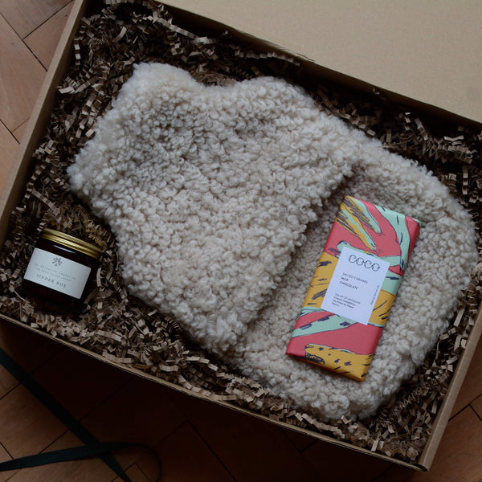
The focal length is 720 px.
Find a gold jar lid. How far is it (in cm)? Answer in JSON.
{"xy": [71, 243], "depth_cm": 64.4}
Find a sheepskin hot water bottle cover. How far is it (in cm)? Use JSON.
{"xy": [261, 224], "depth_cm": 67.6}
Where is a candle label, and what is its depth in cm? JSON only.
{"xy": [57, 273], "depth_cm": 64.0}
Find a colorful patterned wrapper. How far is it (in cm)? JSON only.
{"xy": [353, 287], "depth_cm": 67.6}
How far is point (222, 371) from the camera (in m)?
0.688
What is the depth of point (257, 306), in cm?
67.6
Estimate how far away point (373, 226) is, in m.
0.679
